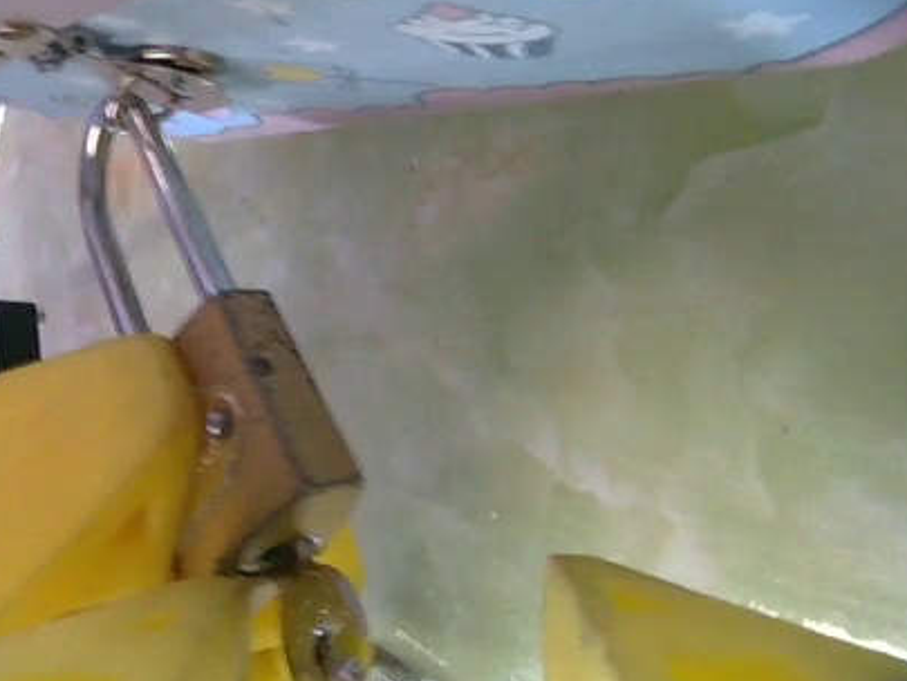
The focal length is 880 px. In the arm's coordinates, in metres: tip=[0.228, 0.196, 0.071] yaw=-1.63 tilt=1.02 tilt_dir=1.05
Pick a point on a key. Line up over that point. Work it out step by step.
Key: at (316, 637)
Where the gripper would land: (390, 603)
Offset right in the picture ≈ -0.003 m
Offset up in the picture ≈ -0.003 m
Picture right, in the arm's axes = (cos(yaw), sin(yaw)) = (cos(-1.63), sin(-1.63)) = (-0.059, -0.998)
Picture up, in the arm's axes = (-sin(yaw), cos(yaw)) = (0.998, -0.059)
Move = offset right · picture right + offset up · picture up = -0.003 · (-0.059, -0.998) + (-0.003) · (0.998, -0.059) = (-0.003, 0.003) m
Target = tip + move = (0.228, 0.196) + (-0.003, 0.003) = (0.225, 0.199) m
Length of the move = √((-0.003)² + 0.003²) = 0.004 m
Lined up before moving (within 0.02 m)? 0.004 < 0.02, so yes
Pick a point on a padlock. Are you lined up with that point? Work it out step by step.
Padlock: at (260, 420)
Where the gripper would land: (390, 603)
Offset right in the picture ≈ -0.001 m
Offset up in the picture ≈ 0.021 m
Picture right, in the arm's axes = (cos(yaw), sin(yaw)) = (cos(-1.63), sin(-1.63)) = (-0.059, -0.998)
Picture up, in the arm's axes = (-sin(yaw), cos(yaw)) = (0.998, -0.059)
Move = offset right · picture right + offset up · picture up = -0.001 · (-0.059, -0.998) + 0.021 · (0.998, -0.059) = (0.021, 0.000) m
Target = tip + move = (0.228, 0.196) + (0.021, 0.000) = (0.249, 0.196) m
Length of the move = √(0.021² + 0.000²) = 0.021 m
Lined up (within 0.02 m)? 0.021 ≥ 0.02, so no
